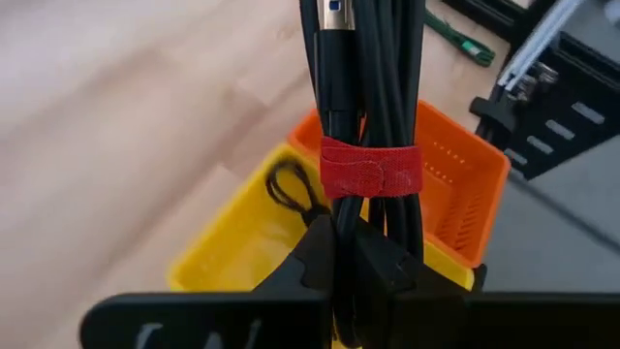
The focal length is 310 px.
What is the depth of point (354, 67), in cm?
8.7
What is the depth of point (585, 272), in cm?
132.1
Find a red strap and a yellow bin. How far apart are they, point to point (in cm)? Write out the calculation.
Red strap: pixel (370, 169), depth: about 8.7 cm
Yellow bin: pixel (228, 243), depth: about 21.0 cm
Difference in the image plane: about 8.6 cm
Depth difference = 21.0 - 8.7 = 12.3 cm
Total distance = sqrt(difference in the image plane^2 + depth difference^2) = sqrt(8.6^2 + 12.3^2) = 15.0 cm
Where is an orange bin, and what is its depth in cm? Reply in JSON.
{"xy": [465, 184], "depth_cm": 28.6}
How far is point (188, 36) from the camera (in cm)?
33.3
